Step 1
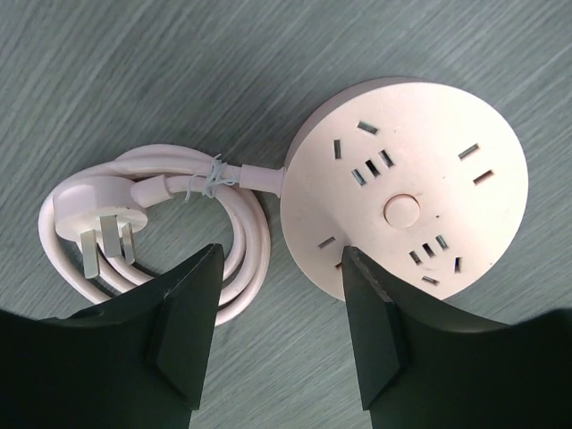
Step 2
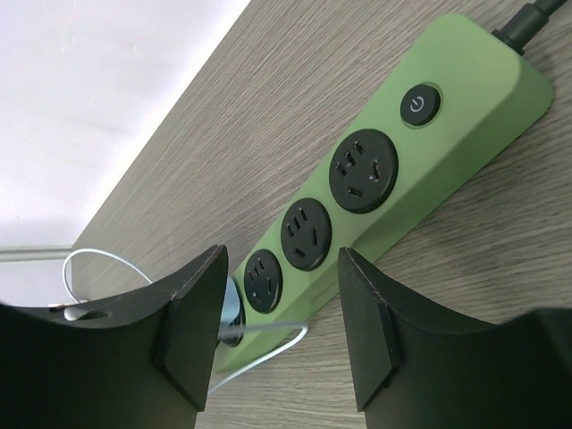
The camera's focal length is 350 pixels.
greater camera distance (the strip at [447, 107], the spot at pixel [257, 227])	spot at pixel [257, 227]
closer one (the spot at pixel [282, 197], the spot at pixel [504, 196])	spot at pixel [504, 196]
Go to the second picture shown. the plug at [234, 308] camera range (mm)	209
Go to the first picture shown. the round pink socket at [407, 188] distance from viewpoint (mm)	140
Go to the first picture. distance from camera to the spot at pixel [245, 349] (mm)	212
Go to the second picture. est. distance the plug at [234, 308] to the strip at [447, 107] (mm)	155
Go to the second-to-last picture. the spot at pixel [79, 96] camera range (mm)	157
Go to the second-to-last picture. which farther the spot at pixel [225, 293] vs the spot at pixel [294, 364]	spot at pixel [294, 364]
